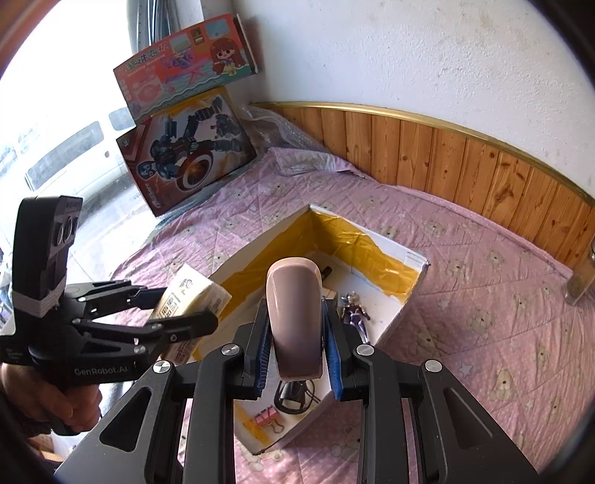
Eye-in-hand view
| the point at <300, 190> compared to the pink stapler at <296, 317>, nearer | the pink stapler at <296, 317> |
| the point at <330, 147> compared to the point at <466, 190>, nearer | the point at <466, 190> |
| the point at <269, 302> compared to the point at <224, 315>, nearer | the point at <269, 302> |
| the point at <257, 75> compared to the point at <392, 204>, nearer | the point at <392, 204> |
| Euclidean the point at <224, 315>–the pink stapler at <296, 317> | 12.1 inches |
